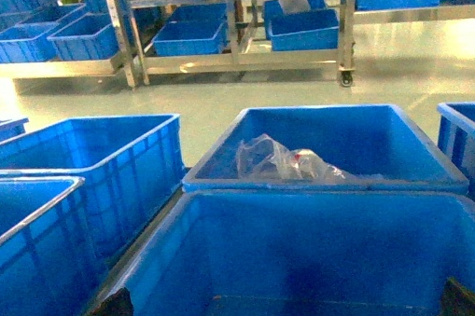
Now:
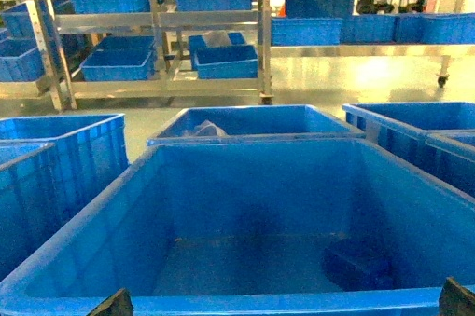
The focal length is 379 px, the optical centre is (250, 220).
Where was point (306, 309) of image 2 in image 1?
out of view
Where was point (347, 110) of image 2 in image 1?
[443, 113]
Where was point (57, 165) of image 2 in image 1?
[92, 197]
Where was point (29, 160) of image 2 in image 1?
[50, 212]
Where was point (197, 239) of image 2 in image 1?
[240, 298]
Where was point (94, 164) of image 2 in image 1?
[139, 182]
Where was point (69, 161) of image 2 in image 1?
[108, 190]
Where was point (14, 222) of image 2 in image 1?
[28, 290]
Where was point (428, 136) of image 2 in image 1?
out of view
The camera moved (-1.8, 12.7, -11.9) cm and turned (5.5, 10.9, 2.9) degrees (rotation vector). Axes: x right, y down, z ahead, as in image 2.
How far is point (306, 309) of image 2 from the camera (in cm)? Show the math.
Same point in image 1: out of view, so can't triangulate
Depth by eye ~ 17.1 cm
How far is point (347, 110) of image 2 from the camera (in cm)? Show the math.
Same point in image 1: (443, 113)
Lens distortion: small
Corrected for the turn = (443, 113) rotated by (-5.5, -10.9, -2.9) degrees = (352, 151)
Shift in y = 151 - 110 = 41 px
Pixels from centre = 151 - 220 = -69 px
Depth = (focal length * move down - pixels from centre * move ahead) / shift = (379 * 12.7 - (-69) * (-11.9)) / 41 = (4813.3 - 821.1) / 41 = 3992.2 / 41 = 97.4 cm
